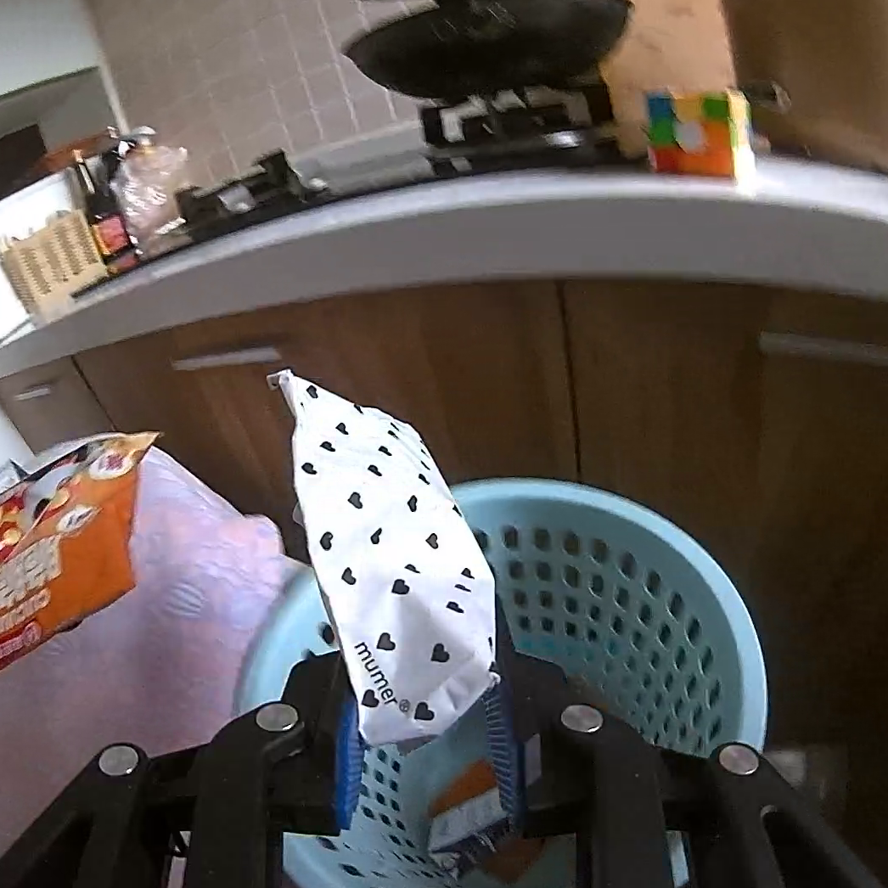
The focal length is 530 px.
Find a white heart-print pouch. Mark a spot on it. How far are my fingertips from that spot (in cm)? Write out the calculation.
Where the fingertips would meet: at (434, 639), depth ≈ 12.9 cm
White heart-print pouch: at (390, 570), depth ≈ 9.6 cm
Ahead = object depth - fingertip depth = 9.6 - 12.9 = -3.3 cm
Right of the fingertips ≈ -0.8 cm
Down from the fingertips ≈ -2.3 cm
Total distance = √(ahead² + right² + down²) = √((-3.3)² + (-0.8)² + (-2.3)²) = 4.1 cm
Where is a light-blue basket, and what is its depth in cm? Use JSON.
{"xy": [711, 621], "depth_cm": 24.0}
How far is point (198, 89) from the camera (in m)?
0.755
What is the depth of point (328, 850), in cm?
21.2
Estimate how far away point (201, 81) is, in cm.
73.8
